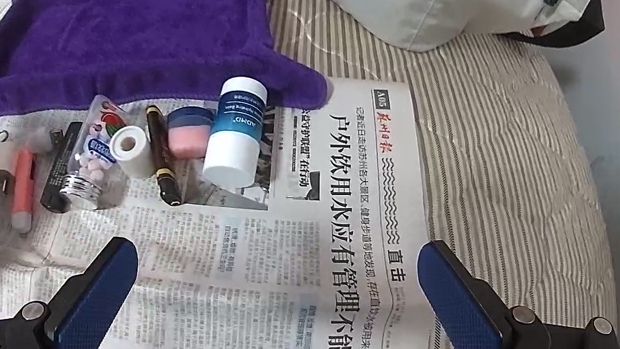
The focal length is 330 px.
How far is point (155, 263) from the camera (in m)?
0.196
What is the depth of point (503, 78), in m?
0.317
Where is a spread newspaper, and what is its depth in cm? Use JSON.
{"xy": [341, 265], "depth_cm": 20.4}
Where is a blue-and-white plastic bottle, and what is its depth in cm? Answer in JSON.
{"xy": [236, 133], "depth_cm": 22.3}
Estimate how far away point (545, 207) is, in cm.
23.6
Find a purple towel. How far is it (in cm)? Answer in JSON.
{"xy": [141, 33], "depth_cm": 31.1}
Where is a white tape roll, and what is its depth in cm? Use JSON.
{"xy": [130, 150], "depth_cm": 22.4}
